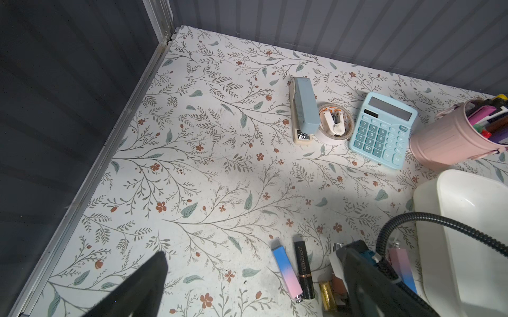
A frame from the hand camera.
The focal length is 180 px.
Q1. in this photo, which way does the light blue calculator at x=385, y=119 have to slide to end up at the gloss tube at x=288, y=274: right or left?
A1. Left.

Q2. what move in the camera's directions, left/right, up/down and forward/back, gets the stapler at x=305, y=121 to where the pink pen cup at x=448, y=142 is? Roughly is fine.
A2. Right 11 in, down 1 in, forward 0 in.

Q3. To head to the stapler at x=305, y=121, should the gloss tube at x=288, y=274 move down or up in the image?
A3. Up.

